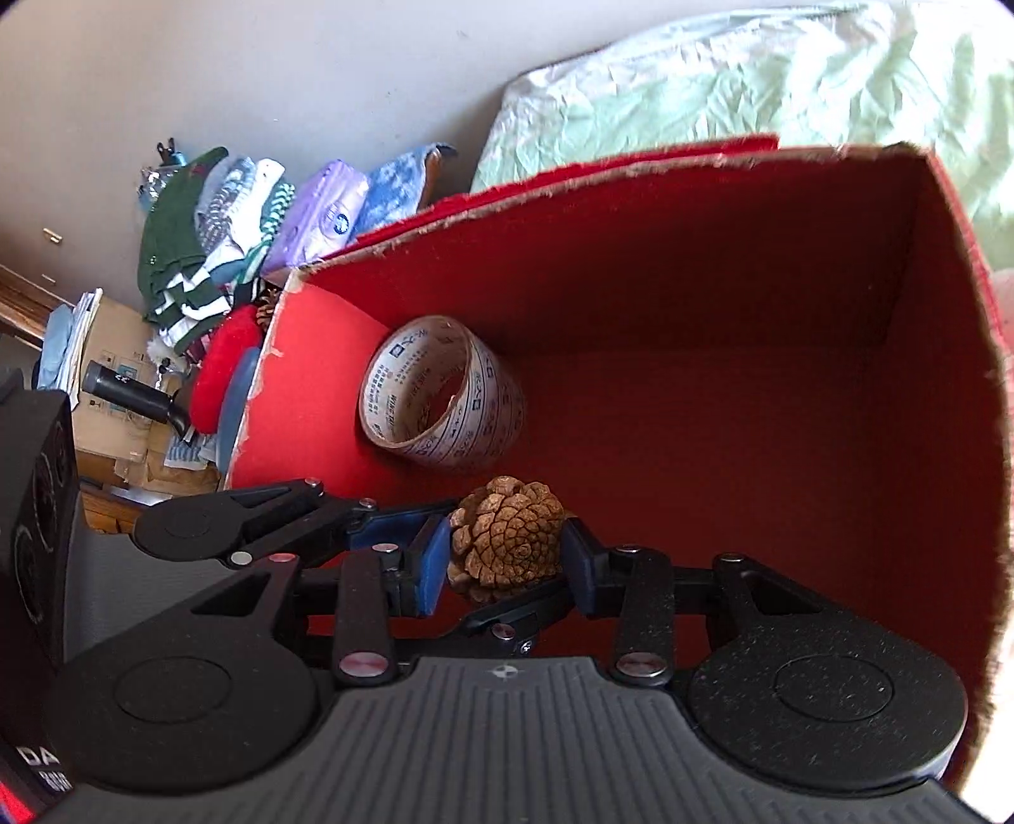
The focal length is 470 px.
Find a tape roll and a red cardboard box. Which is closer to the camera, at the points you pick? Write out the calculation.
Tape roll: at (431, 353), depth ~ 29.6 cm
Red cardboard box: at (755, 353), depth ~ 21.8 cm
Comparison: 21.8 < 29.6
Closer: red cardboard box
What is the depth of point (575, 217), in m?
0.16
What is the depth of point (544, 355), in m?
0.29
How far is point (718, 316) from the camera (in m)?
0.20
